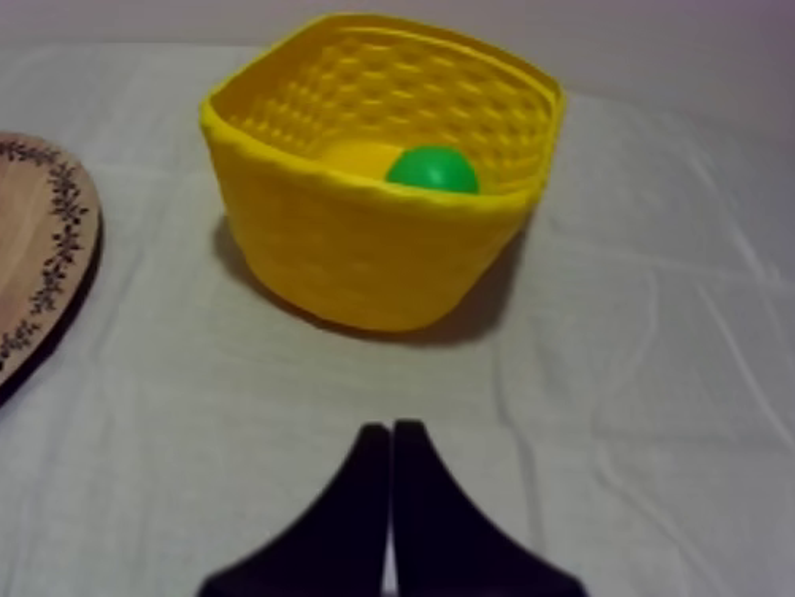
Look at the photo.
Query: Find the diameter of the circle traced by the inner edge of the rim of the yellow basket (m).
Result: 0.216
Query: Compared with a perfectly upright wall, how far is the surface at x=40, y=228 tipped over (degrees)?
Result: 79
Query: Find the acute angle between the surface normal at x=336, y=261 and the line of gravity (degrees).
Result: 84
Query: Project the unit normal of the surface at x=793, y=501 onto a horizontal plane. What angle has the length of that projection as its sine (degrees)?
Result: 0
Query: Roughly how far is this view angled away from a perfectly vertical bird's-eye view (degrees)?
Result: 45
